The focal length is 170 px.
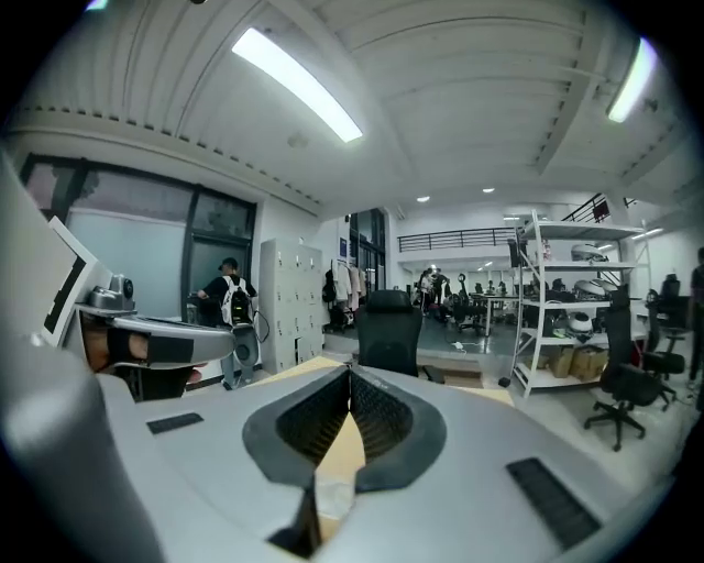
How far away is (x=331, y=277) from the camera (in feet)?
10.480

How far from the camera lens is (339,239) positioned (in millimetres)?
3778

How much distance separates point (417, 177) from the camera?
209.8cm

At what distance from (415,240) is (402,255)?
2.037 feet

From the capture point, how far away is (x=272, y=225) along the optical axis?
228.9 cm

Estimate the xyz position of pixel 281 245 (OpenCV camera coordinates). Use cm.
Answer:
(-87.9, -48.0, 197.0)

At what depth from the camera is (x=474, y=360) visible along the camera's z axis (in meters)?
1.817

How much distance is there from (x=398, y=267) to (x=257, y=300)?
4007mm

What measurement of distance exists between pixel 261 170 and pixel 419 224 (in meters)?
4.245

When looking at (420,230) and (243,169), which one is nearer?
(243,169)

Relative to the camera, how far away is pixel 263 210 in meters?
2.150

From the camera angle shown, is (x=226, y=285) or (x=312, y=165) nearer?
(x=226, y=285)

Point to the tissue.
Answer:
[331, 496]

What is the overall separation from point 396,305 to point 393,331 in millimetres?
193

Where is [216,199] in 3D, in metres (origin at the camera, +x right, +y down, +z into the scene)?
(-1.903, -1.193, 1.819)

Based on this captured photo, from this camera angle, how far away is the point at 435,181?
198.1 centimetres

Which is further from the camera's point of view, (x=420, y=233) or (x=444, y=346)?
(x=420, y=233)

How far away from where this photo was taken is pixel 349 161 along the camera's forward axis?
186.3 centimetres
